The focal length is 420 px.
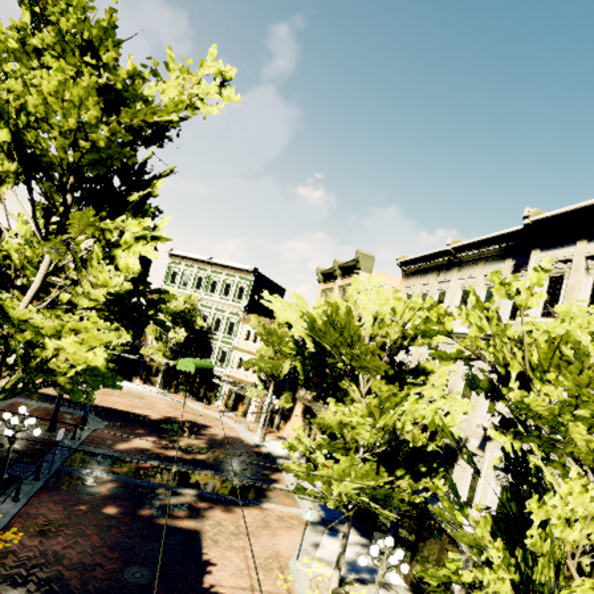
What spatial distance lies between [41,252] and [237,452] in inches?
765

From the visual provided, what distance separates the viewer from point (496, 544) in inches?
238

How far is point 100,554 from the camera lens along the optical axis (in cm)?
1323

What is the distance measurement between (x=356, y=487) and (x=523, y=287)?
9.88 m

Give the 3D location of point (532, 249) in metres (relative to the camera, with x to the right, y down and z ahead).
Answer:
(8.04, -1.57, 14.79)

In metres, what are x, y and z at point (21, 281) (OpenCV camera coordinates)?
(-9.40, -0.49, 14.31)

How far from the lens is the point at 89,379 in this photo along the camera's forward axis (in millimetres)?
13035

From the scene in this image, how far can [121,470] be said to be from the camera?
20332 mm

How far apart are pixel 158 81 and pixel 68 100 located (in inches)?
157

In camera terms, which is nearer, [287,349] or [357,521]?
[287,349]

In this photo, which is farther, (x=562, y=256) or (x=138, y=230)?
(x=562, y=256)

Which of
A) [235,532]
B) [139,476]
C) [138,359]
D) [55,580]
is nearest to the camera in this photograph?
[55,580]

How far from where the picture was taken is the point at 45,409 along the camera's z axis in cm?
2628

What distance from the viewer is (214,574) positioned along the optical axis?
13851 mm

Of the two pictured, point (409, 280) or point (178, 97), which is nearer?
point (178, 97)

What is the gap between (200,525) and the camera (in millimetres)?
16959

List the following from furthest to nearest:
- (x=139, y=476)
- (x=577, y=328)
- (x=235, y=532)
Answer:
(x=139, y=476), (x=235, y=532), (x=577, y=328)

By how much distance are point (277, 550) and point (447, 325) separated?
553 inches

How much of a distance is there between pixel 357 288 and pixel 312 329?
4.10 meters

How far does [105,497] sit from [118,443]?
723 centimetres

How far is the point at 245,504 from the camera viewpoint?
2029 cm

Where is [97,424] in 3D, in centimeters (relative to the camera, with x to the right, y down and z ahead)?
(-1261, 813, 2617)

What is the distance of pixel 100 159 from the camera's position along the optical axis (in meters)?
12.3
